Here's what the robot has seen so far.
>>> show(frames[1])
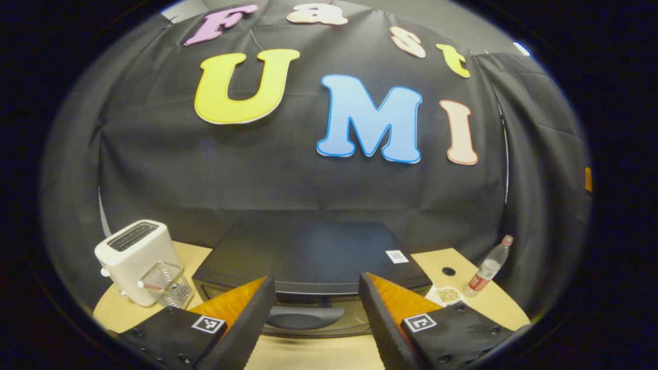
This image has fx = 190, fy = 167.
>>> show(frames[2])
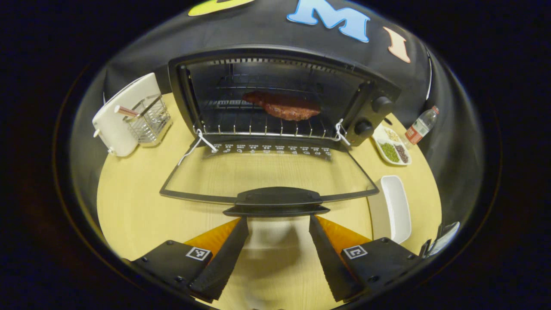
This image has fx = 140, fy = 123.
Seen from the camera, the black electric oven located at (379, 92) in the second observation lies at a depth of 5.5 in.
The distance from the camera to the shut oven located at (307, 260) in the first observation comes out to 10.1 in.
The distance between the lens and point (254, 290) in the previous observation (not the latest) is 4.2 in.
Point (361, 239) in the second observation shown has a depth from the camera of 3.0 in.
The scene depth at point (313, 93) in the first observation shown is 19.2 in.
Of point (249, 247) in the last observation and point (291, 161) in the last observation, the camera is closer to point (249, 247) in the last observation.
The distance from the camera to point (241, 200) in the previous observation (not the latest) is 19.9 in.
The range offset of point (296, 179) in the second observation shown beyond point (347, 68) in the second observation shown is 4.0 in.
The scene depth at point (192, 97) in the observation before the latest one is 16.4 in.
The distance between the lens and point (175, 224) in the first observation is 18.3 in.
